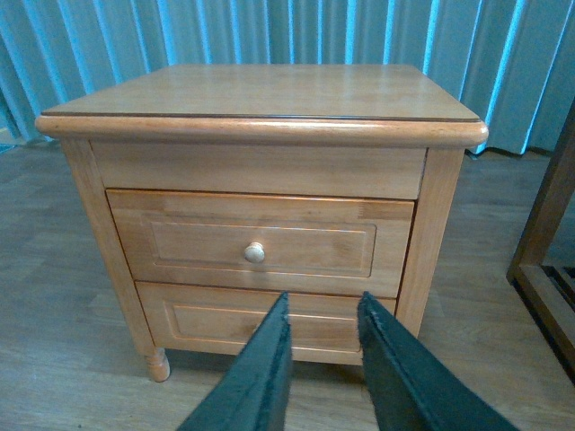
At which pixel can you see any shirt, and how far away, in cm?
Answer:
I can't see the shirt here.
Depth reading at the drawer at (x=261, y=241)?
Answer:
About 44.6 cm
Do you have the cabinet in sight?
Answer:
Yes
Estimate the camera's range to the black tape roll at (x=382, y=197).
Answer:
I can't answer that: there isn't a black tape roll in the photo.
Camera-to-spot at pixel (x=13, y=243) range?
Answer:
About 104.0 cm
Depth of the spot at pixel (x=473, y=69) from the viewer?
Answer:
About 142.0 cm
